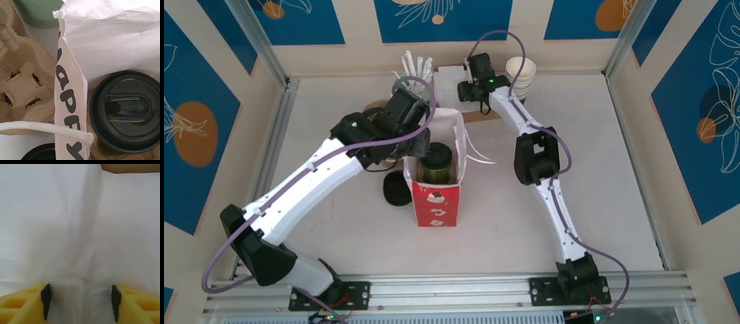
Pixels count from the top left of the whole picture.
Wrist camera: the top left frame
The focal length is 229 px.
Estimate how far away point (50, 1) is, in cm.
31.3
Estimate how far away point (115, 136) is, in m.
0.22
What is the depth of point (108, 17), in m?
0.12
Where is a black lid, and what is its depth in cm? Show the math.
Position in the image: (131, 110)
Edges: (131, 71), (131, 152)
Span in the image = 152 - 71 = 81 px
Physical span ≈ 8.4 cm
Depth = focal length × physical span / span in the image = 229 × 8.4 / 81 = 23.7 cm
